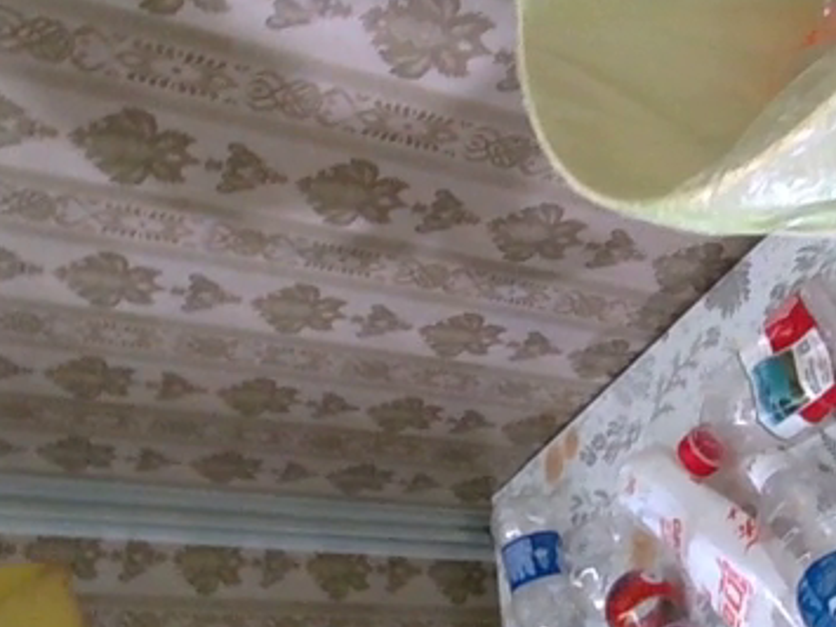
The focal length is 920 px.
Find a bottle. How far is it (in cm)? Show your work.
Pixel: (545, 599)
Endpoints: (512, 593), (566, 577)
Apparent size = sqrt((566 - 512)^2 + (593 - 577)^2) = 56 px
True size ≈ 5.0 cm
Depth = focal length * true size / apparent size = 920 * 5.0 / 56 = 82.1 cm
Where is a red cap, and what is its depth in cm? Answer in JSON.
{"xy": [700, 451], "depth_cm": 63.9}
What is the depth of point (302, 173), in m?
0.587
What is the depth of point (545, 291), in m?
0.721
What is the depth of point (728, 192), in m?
0.217
